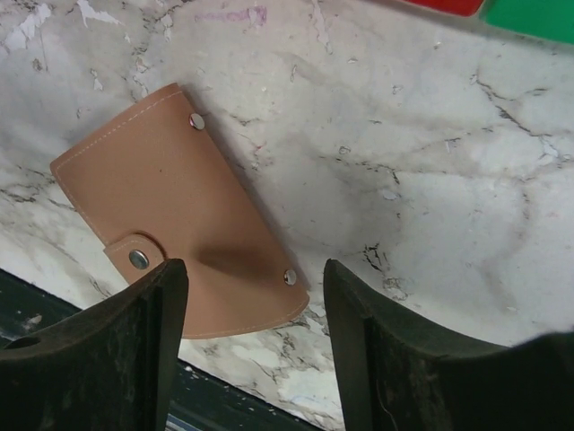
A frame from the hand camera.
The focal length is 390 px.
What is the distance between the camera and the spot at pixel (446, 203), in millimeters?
The spot at pixel (446, 203) has a depth from the camera of 141 mm.

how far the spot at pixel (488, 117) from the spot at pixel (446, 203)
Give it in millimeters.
The distance from the spot at pixel (488, 117) to the spot at pixel (446, 203) is 32 mm.

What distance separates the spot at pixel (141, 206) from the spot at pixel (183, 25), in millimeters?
The Euclidean distance from the spot at pixel (141, 206) to the spot at pixel (183, 25) measures 70 mm.

